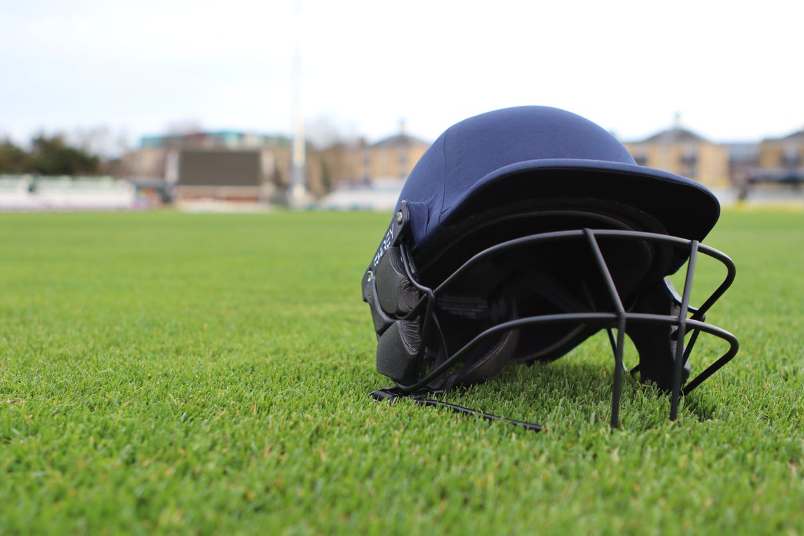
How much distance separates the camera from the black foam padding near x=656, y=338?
It's 76 cm away.
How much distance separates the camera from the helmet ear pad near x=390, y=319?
It's 74 cm away.
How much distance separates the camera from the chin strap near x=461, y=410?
It's 70 cm away.
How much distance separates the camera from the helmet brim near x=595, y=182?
It's 65 cm away.
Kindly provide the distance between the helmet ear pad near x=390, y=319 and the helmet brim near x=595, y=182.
20 cm or so.
